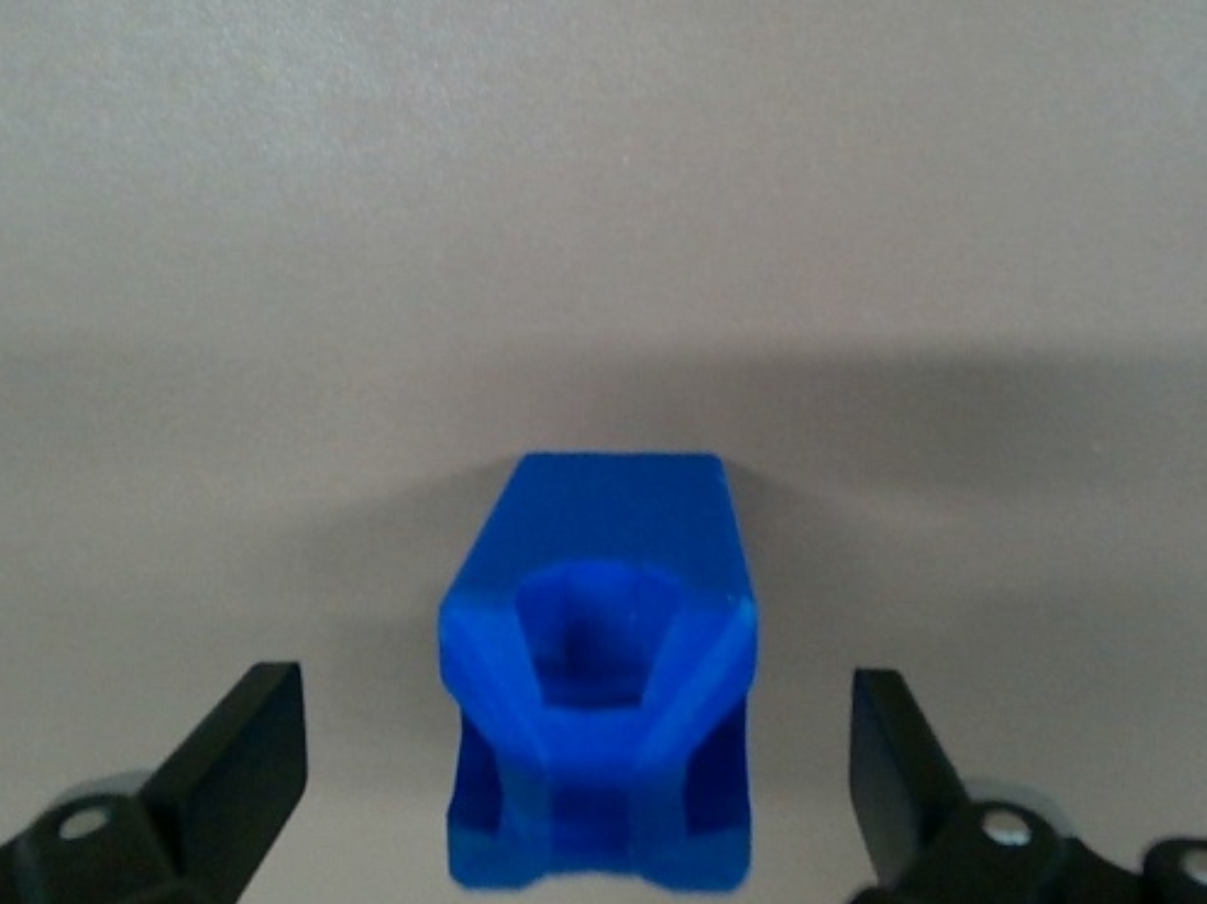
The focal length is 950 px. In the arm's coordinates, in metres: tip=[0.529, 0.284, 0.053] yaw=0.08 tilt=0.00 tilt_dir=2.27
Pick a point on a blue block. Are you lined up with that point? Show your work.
Blue block: at (597, 634)
Going straight down, the gripper lands at: (594, 666)
Error right in the image ≈ 0.002 m
Error up in the image ≈ 0.011 m
Image right, in the arm's axes = (cos(yaw), sin(yaw)) = (cos(0.08), sin(0.08)) = (0.997, 0.080)
Image up, in the arm's axes = (-sin(yaw), cos(yaw)) = (-0.080, 0.997)
Move = error right * image right + error up * image up = 0.002 * (0.997, 0.080) + 0.011 * (-0.080, 0.997) = (0.001, 0.011) m
New position = tip + move = (0.529, 0.284) + (0.001, 0.011) = (0.530, 0.295) m
Distance to move = sqrt(0.001^2 + 0.011^2) = 0.011 m
Lined up (within 0.02 m)? 0.011 < 0.02, so yes
